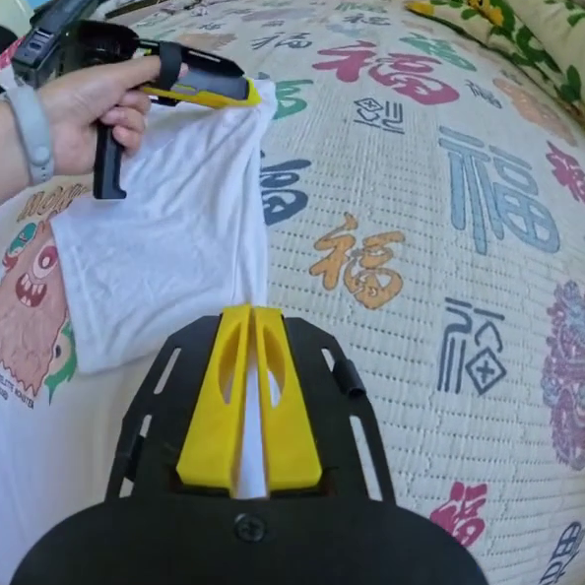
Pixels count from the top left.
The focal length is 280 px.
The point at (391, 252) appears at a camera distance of 19.9 centimetres.
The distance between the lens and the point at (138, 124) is 19.3 centimetres.
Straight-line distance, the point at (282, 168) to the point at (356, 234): 9.3 centimetres.
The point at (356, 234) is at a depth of 20.5 centimetres.
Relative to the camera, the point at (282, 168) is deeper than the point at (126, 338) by 6.0 centimetres.
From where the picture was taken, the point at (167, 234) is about 20.7 centimetres away.
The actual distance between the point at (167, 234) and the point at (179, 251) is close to 2.1 centimetres.
